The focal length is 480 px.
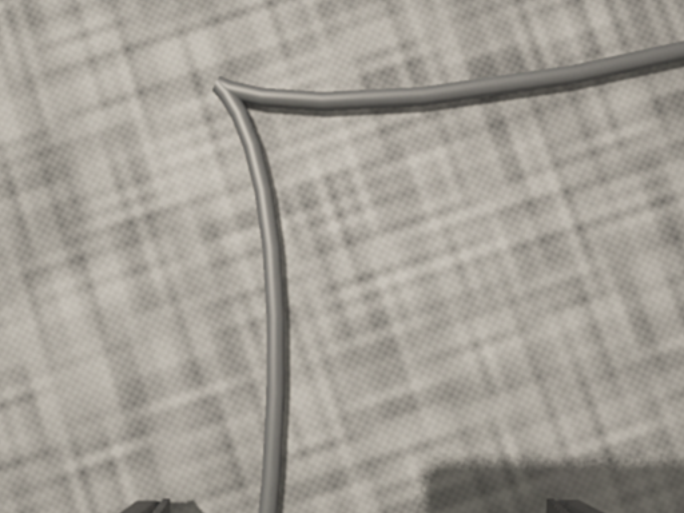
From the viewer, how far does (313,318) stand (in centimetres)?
11.7

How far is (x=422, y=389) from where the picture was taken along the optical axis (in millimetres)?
116

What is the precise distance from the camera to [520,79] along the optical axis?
0.392ft

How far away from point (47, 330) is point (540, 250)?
12.3cm

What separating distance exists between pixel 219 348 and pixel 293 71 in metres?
0.07

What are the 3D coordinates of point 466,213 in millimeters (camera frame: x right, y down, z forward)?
(31, -11, 120)

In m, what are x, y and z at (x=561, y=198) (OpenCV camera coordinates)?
(0.054, -0.014, 0.121)

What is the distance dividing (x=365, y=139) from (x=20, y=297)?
94mm

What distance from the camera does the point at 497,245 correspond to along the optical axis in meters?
0.12

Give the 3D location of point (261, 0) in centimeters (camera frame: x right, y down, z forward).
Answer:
(-2.1, -6.5, 12.5)

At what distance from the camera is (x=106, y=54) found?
0.404ft

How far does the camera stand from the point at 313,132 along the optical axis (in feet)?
0.40

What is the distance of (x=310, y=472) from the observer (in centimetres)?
11.3

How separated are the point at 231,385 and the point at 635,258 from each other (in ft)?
0.34

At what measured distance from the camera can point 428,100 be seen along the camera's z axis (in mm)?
120

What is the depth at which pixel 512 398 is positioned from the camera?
116 mm

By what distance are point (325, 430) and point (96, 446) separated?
5.6 centimetres
